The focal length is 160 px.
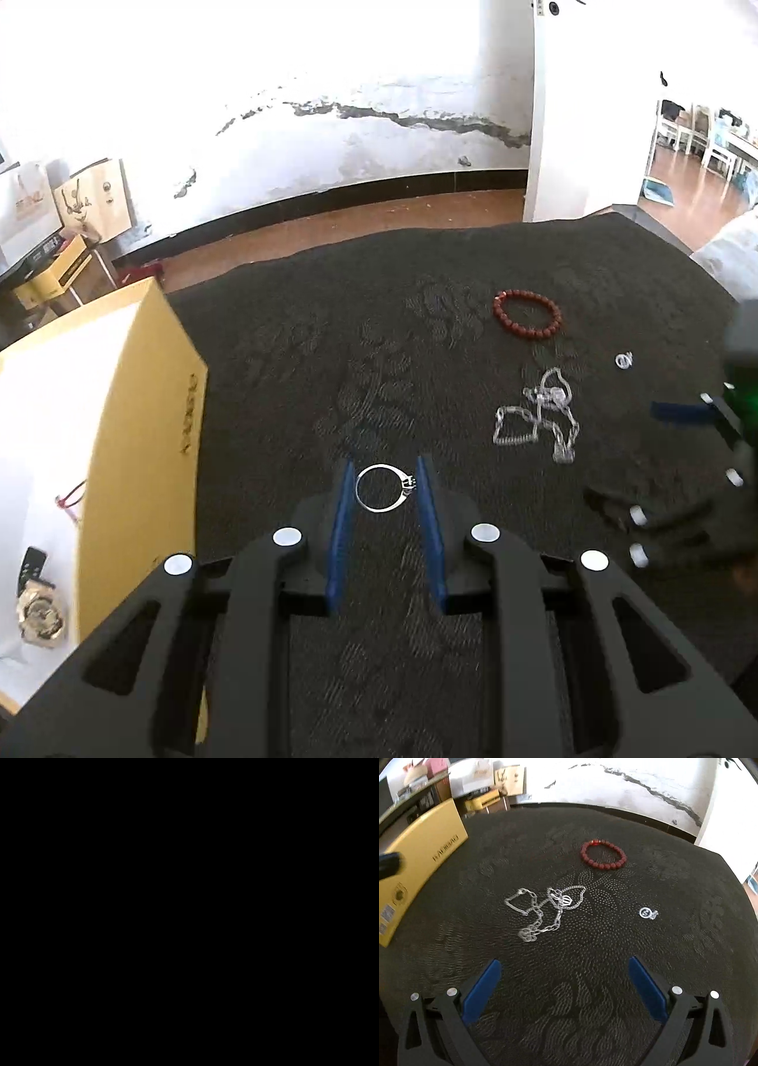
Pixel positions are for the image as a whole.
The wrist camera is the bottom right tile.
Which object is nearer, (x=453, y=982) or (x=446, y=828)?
(x=453, y=982)

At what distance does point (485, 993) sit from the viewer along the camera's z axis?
79 mm

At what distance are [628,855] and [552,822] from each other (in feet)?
0.546

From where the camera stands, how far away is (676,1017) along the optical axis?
4.5 centimetres

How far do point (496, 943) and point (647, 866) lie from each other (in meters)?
0.209

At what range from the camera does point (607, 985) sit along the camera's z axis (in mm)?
113

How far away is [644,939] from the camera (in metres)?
0.133

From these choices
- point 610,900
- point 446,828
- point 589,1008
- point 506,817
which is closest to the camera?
point 589,1008

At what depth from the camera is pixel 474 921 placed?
15.1cm

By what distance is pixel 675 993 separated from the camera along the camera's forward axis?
6.1cm

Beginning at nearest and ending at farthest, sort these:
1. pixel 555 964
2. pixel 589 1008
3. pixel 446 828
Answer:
pixel 589 1008 → pixel 555 964 → pixel 446 828

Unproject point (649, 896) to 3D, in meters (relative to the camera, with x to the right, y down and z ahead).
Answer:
(0.093, -0.018, 0.161)

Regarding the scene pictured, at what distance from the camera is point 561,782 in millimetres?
1075

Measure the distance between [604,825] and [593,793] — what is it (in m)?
1.255

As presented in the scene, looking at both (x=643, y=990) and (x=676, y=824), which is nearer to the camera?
(x=643, y=990)

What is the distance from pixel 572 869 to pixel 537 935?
9.4cm

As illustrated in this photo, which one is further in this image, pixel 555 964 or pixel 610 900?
pixel 610 900

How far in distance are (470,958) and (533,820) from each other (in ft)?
0.931

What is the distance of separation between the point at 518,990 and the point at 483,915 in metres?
0.092

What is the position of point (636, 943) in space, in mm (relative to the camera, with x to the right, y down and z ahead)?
(63, 29, 132)

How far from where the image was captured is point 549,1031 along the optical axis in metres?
0.094

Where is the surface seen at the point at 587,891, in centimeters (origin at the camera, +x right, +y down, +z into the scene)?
(2.1, -2.3, 16.7)

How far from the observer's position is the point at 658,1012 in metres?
0.060
